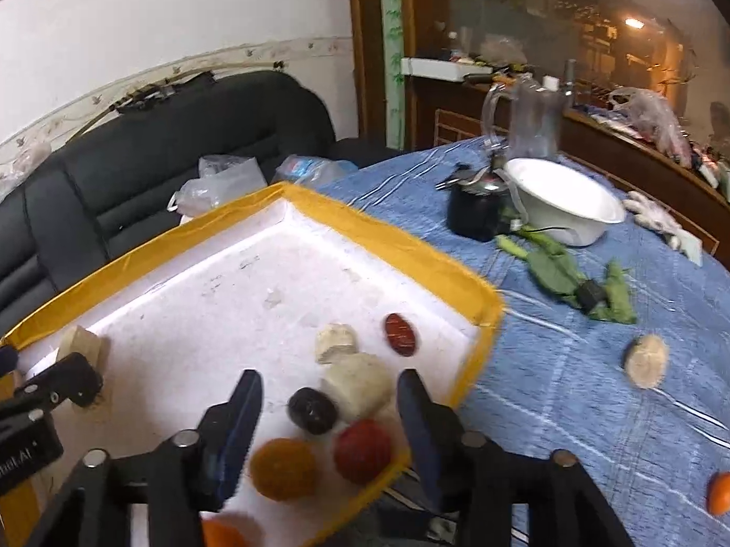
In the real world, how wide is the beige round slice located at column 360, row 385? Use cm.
approximately 3.2 cm

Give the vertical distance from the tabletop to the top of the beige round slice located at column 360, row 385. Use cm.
approximately 2.8 cm

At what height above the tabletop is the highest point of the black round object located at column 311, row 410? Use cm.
approximately 1.8 cm

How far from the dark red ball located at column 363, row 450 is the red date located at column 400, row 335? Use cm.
approximately 8.1 cm

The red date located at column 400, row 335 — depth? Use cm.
approximately 19.6 cm

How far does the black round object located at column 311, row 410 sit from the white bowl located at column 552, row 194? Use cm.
approximately 36.7 cm

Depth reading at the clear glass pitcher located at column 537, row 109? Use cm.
approximately 30.5 cm

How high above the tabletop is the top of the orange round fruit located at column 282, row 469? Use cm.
approximately 2.6 cm

